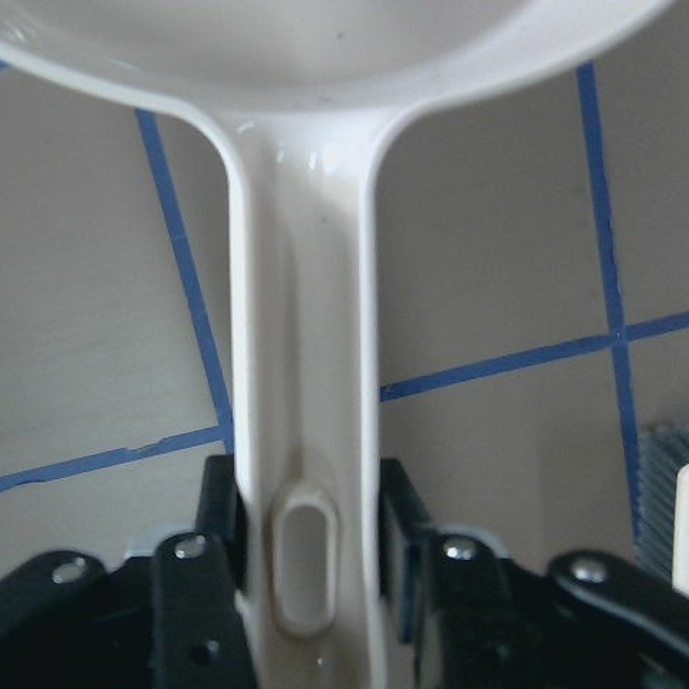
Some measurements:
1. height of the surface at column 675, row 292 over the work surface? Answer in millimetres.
0
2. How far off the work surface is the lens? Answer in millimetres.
390
